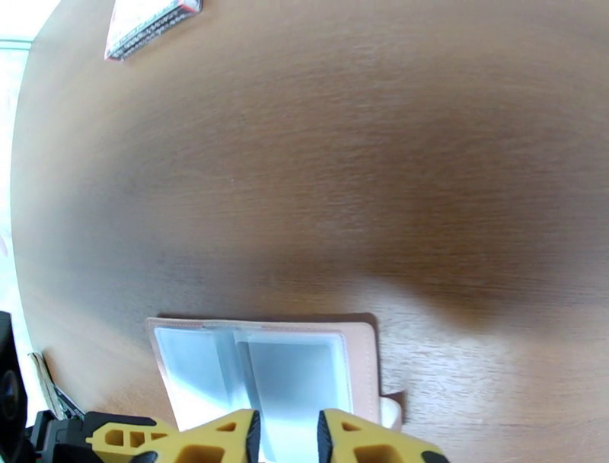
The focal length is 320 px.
Of the surface at x=151, y=218 and the surface at x=285, y=293, the one with the larger depth is the surface at x=151, y=218.
The distance between the lens and the surface at x=434, y=337 is 12.9 cm.
The surface at x=151, y=218 and the surface at x=419, y=252 sit about 16.3 cm from each other.
The distance between the lens and the surface at x=444, y=174 is 11.7 cm.
